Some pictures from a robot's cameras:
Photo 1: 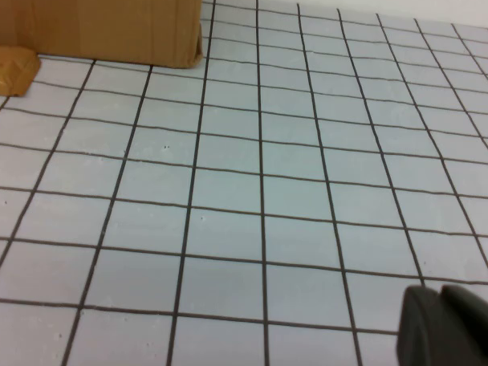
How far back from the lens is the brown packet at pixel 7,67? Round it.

0.37 meters

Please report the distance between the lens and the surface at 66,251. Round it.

0.27 meters

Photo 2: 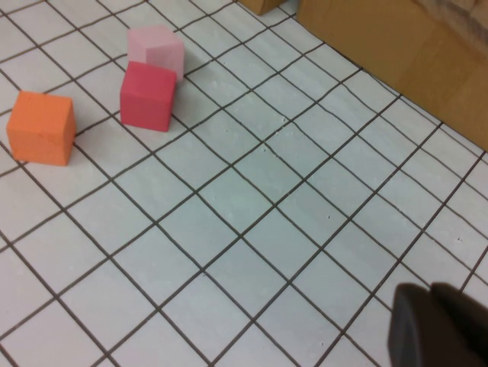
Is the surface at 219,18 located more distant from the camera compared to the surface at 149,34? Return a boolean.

true

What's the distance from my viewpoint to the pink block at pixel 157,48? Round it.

0.36 meters

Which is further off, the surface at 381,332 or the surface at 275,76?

the surface at 275,76

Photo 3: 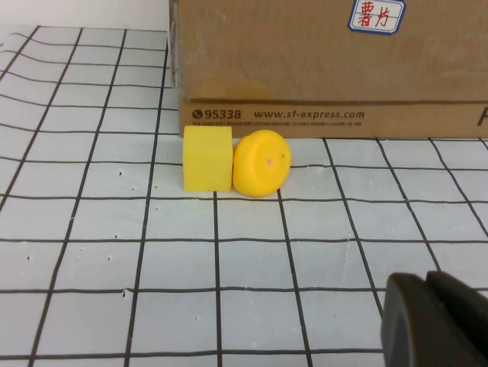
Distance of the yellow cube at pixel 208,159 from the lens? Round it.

0.33 meters

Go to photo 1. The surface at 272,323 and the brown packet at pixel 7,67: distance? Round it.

0.27 meters

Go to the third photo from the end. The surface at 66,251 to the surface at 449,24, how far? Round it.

0.54 meters

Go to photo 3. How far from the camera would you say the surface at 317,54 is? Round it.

0.34 meters

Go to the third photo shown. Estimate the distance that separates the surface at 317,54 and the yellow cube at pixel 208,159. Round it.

0.11 meters

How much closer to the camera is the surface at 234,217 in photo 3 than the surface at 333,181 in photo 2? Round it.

0.06 meters

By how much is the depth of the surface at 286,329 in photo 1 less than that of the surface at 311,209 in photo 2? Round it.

0.10 meters

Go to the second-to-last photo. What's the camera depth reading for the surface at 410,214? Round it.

0.39 meters

